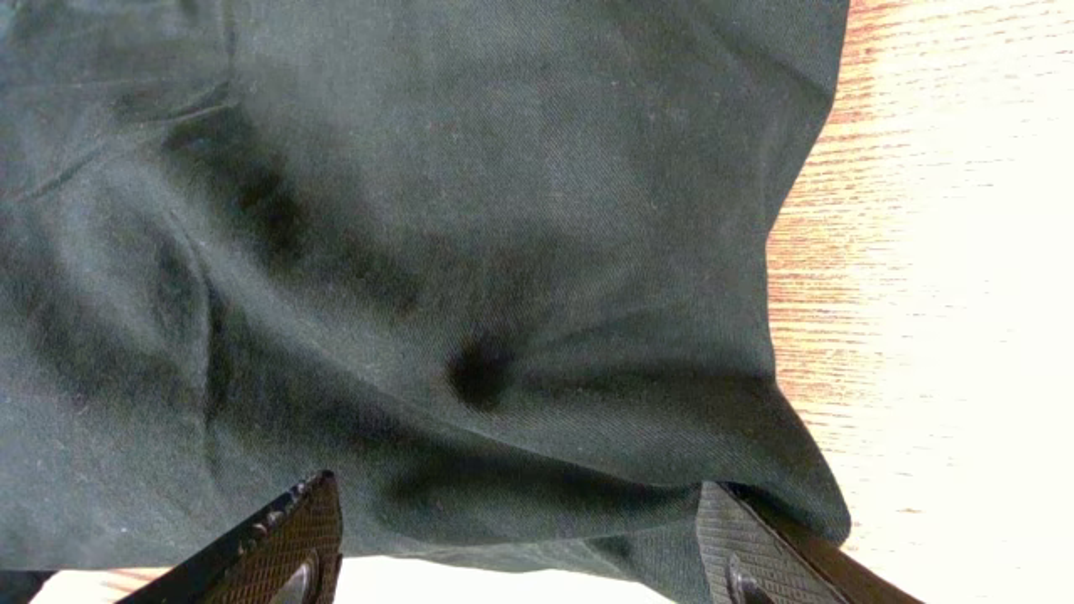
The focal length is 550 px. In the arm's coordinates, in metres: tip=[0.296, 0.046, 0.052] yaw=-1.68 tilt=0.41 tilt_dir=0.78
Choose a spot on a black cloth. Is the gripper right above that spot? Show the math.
Black cloth: at (386, 217)
Spot straight below the gripper: (586, 413)
Offset right in the image: about -0.062 m
Offset up in the image: about 0.048 m
Image right, in the arm's axes = (cos(yaw), sin(yaw)) = (cos(-1.68), sin(-1.68)) = (-0.109, -0.994)
Image up, in the arm's axes = (-sin(yaw), cos(yaw)) = (0.994, -0.109)
Move = offset right * image right + offset up * image up = -0.062 * (-0.109, -0.994) + 0.048 * (0.994, -0.109) = (0.054, 0.056) m
Target = tip + move = (0.296, 0.046) + (0.054, 0.056) = (0.350, 0.102) m
Distance to move = sqrt(0.054^2 + 0.056^2) = 0.078 m
Lined up (within 0.02 m)? 0.078 >= 0.02, so no
